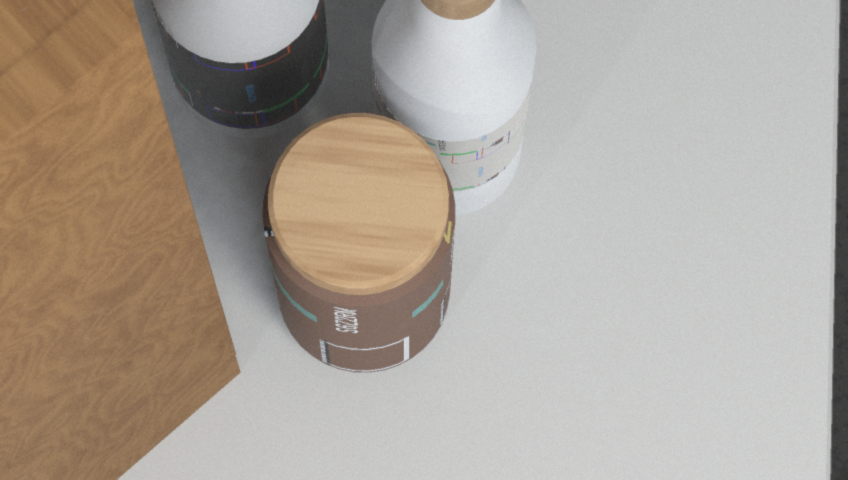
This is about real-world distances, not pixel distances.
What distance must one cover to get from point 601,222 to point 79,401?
272 millimetres

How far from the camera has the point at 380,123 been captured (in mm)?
1019

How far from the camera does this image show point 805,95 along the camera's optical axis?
118.1 cm

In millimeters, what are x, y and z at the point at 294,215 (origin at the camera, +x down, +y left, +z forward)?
(-9, 46, 1011)

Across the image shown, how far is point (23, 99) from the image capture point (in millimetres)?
705

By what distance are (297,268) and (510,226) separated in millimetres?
174

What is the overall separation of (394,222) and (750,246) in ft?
0.695

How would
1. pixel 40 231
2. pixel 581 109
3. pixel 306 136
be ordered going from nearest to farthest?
pixel 40 231 → pixel 306 136 → pixel 581 109

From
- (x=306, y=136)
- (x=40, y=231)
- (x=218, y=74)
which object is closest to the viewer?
(x=40, y=231)

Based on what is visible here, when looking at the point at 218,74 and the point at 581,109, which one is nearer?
the point at 218,74

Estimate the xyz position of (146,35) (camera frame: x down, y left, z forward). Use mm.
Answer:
(-85, 115, 1185)

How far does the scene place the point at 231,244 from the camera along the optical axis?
116.5 centimetres

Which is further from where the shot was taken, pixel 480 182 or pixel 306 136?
pixel 480 182

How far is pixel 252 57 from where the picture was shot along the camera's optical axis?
1.068 m

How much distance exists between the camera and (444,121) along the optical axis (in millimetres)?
1033

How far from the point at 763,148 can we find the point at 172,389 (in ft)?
0.885

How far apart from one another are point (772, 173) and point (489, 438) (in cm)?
16.0

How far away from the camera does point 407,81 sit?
40.25 inches

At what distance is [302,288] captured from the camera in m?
1.025

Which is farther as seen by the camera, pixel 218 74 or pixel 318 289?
pixel 218 74

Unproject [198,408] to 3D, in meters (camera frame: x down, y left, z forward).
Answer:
(0.068, 0.090, 1.147)

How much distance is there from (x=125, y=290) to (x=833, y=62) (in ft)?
1.288

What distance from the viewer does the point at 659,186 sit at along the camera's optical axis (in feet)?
3.843
